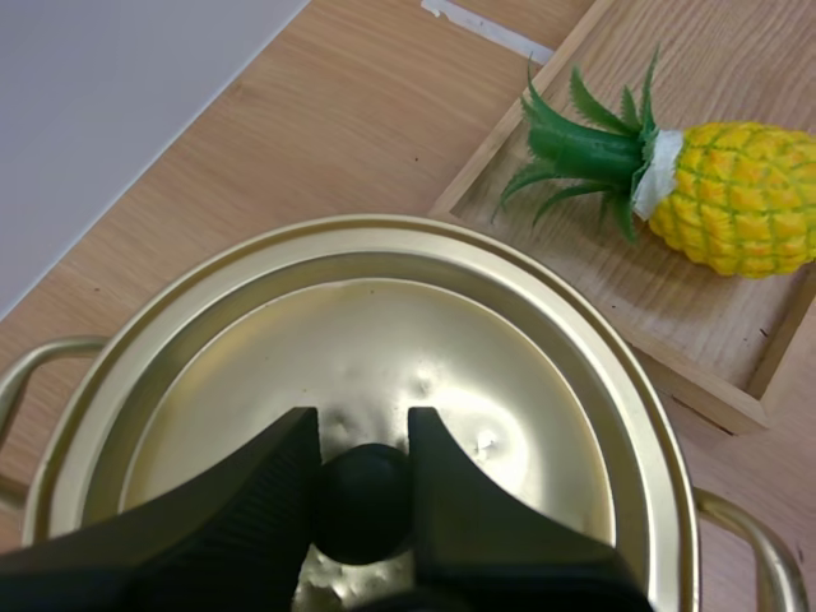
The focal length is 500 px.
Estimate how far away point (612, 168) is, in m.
0.19
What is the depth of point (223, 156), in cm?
26.5
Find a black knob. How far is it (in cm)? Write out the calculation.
Position in the image: (364, 492)
Edge pixels: (361, 445), (361, 564)
Span in the image = 564 − 445 = 119 px
Physical span ≈ 2.6 cm
Distance from the camera = focal length × physical span ÷ span in the image = 500 × 2.6 ÷ 119 = 10.9 cm
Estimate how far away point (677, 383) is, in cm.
20.2
